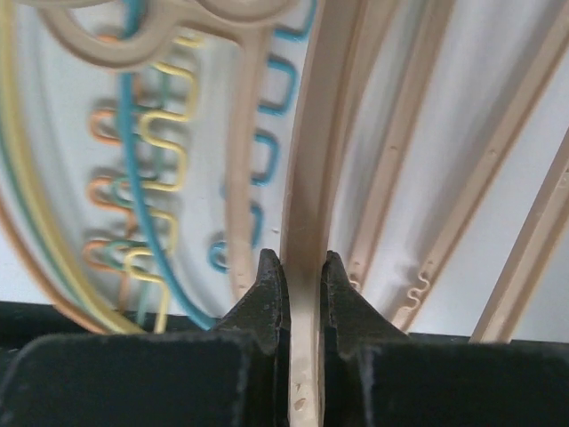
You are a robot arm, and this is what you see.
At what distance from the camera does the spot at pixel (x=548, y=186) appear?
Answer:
9.2 inches.
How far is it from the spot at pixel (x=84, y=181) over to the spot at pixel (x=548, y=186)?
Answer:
12.5 inches.
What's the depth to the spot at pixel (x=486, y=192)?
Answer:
9.4 inches.
